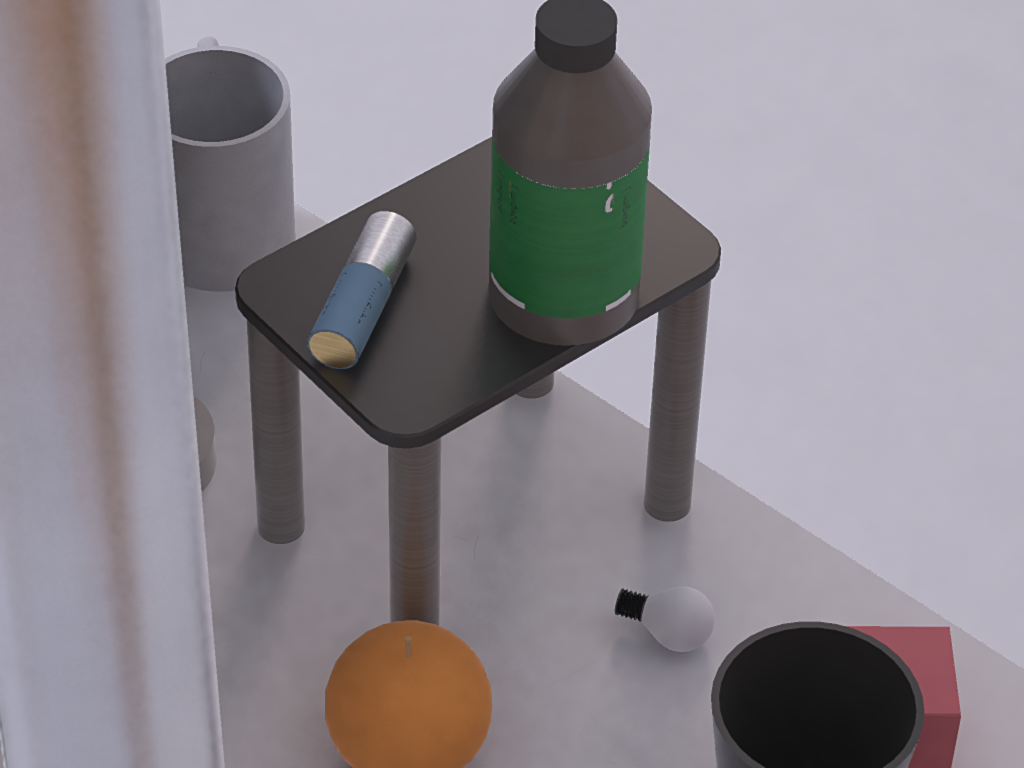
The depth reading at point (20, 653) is 0.9 m.
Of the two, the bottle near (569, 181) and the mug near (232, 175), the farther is the mug.
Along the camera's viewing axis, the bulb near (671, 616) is 1.4 m out.
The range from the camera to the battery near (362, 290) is 1.3 m.
